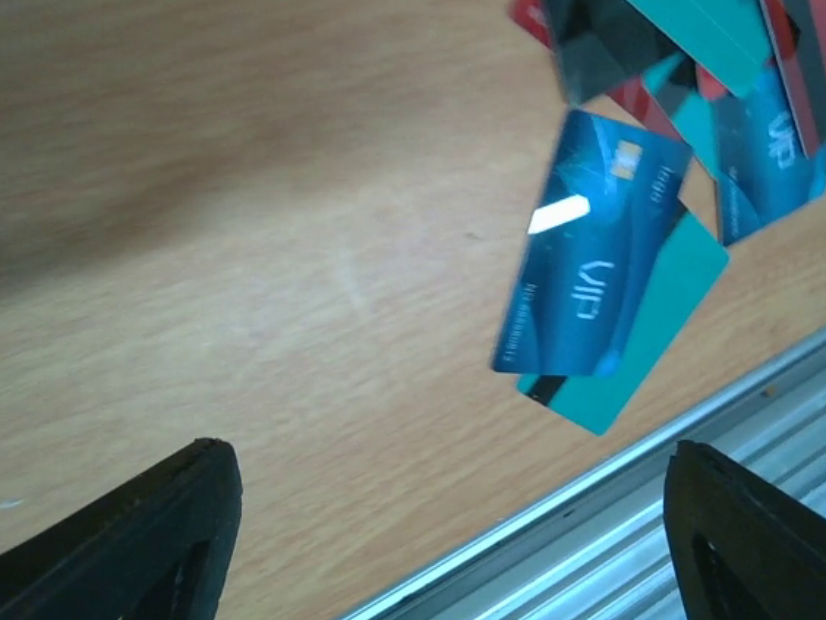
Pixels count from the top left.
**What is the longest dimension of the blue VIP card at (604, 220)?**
about 8.5 centimeters

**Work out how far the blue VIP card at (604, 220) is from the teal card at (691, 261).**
about 4.8 centimeters

